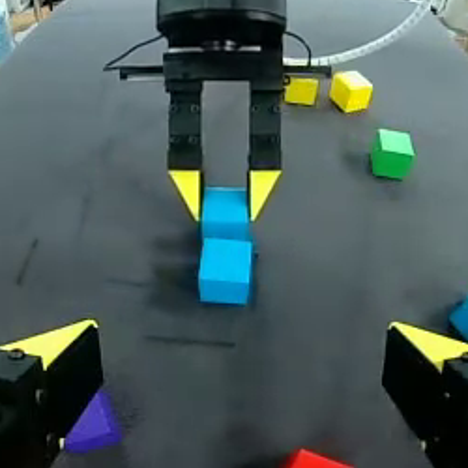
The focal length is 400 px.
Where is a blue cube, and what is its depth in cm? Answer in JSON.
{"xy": [225, 270], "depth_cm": 22.9}
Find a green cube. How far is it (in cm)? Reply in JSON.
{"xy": [395, 148], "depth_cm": 31.4}
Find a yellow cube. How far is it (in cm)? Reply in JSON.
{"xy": [349, 87], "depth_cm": 37.6}
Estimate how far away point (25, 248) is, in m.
0.26
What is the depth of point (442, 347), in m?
0.08
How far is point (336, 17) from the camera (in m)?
0.57
